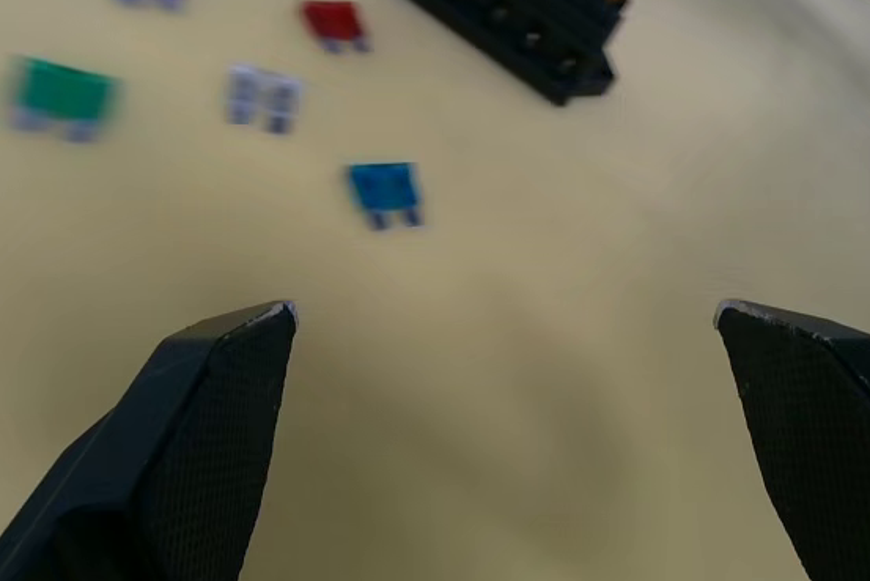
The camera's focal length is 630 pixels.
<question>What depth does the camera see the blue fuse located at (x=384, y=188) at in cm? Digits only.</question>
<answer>16.8</answer>
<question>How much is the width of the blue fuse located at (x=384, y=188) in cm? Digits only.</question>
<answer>1.8</answer>
